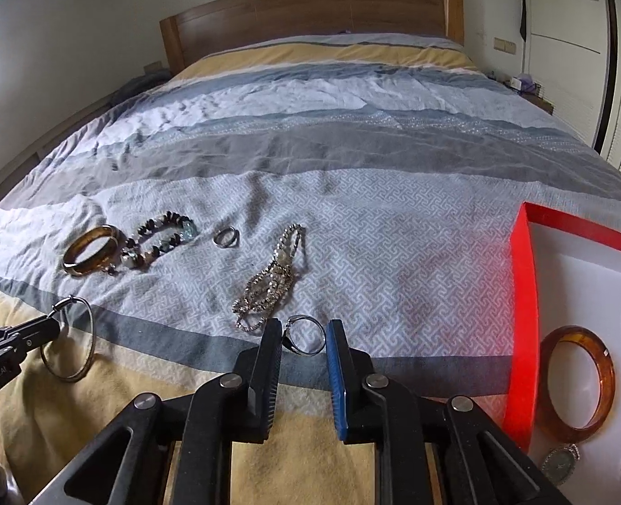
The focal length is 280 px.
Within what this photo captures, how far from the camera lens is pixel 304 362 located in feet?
0.464

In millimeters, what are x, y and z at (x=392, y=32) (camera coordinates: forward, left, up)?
(1168, -469, 1233)

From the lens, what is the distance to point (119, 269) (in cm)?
20.8

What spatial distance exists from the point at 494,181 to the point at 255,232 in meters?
0.238

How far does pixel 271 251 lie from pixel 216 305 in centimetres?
5.6

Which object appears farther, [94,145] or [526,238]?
[94,145]

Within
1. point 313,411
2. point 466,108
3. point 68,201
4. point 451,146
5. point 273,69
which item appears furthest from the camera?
point 273,69

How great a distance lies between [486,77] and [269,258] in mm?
1254

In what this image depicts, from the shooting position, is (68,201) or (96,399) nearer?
(96,399)

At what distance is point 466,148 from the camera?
0.294 meters

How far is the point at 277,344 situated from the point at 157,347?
10.8cm

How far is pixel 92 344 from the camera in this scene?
0.505 feet

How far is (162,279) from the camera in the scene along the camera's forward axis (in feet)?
0.645

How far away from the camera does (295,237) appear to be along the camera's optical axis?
20.8 cm

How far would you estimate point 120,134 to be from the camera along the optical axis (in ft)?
1.963

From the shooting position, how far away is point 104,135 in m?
0.649

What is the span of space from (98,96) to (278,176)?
1.990 meters

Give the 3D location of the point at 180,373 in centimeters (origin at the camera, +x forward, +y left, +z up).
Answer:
(14.2, 7.7, -7.1)

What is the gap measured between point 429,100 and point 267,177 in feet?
1.385

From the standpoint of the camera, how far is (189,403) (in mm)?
68

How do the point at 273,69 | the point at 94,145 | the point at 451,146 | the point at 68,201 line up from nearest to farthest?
the point at 451,146 → the point at 68,201 → the point at 94,145 → the point at 273,69

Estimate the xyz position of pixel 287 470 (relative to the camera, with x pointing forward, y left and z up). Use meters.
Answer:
(0.101, 0.010, -0.101)

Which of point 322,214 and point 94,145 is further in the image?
point 94,145
